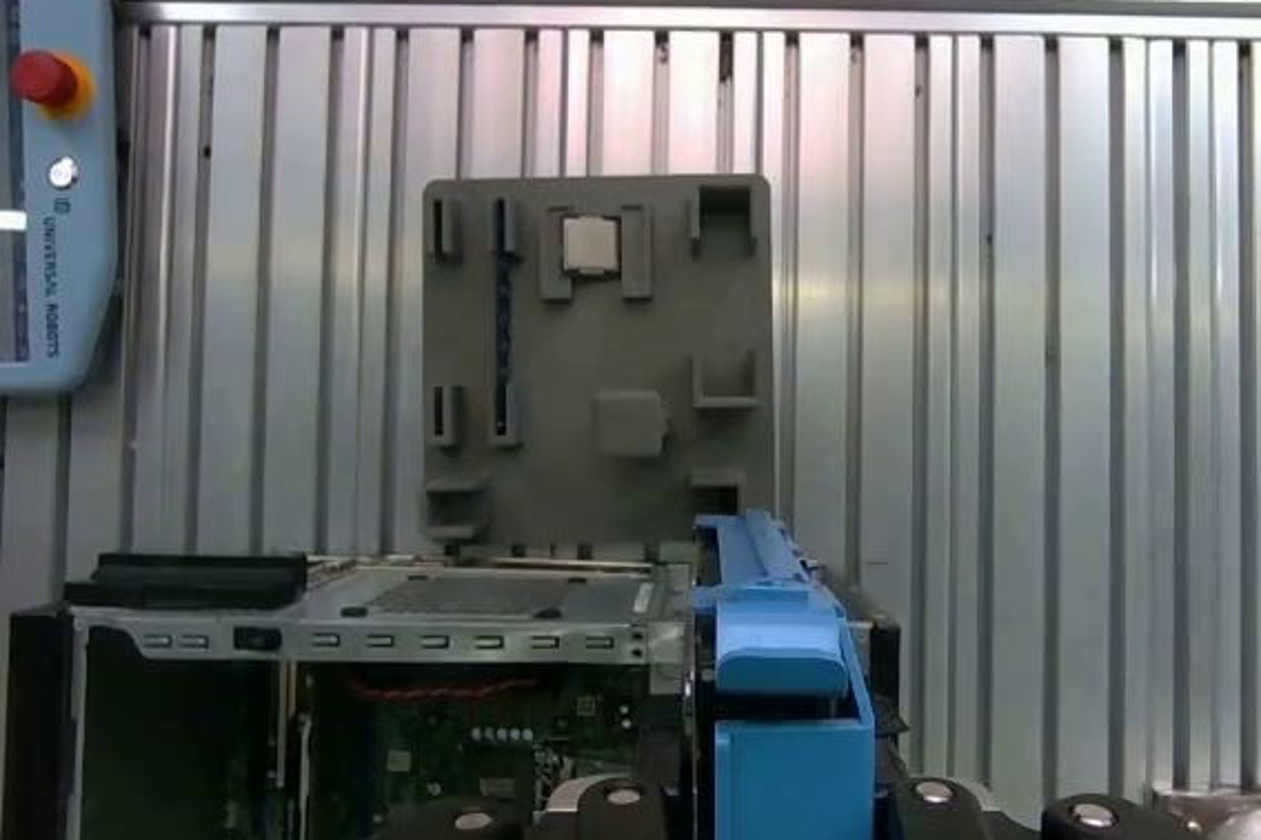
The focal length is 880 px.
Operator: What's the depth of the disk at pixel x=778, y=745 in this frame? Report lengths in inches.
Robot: Its depth is about 4.6 in.
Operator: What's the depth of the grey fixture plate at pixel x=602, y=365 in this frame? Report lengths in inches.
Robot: Its depth is about 20.6 in.
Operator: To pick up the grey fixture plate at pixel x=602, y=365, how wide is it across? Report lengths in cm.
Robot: My estimate is 20.6 cm.
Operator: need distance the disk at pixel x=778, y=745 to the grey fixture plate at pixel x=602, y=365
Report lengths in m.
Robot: Roughly 0.418 m in a straight line.
